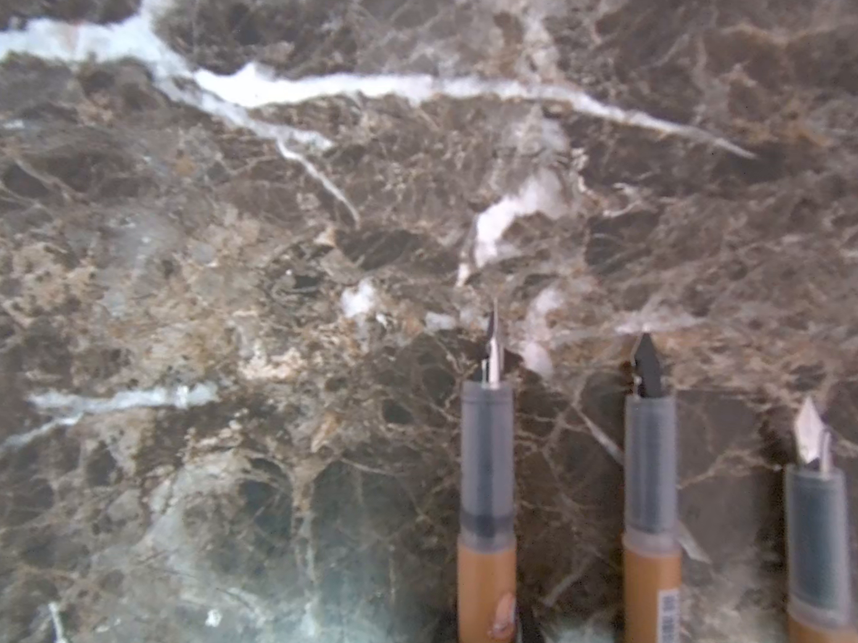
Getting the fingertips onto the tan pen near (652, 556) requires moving 1.5 inches to the right, 0.5 inches up and 0.0 inches back.
